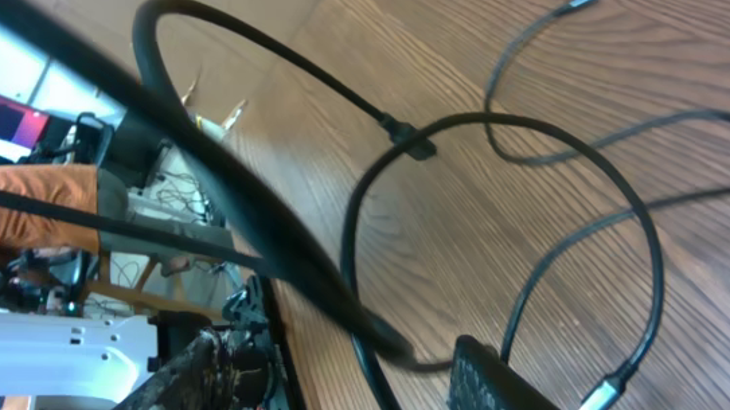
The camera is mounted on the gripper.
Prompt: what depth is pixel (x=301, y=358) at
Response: roughly 507 millimetres

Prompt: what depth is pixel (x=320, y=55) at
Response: roughly 730 millimetres

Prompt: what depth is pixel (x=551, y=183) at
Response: roughly 369 millimetres

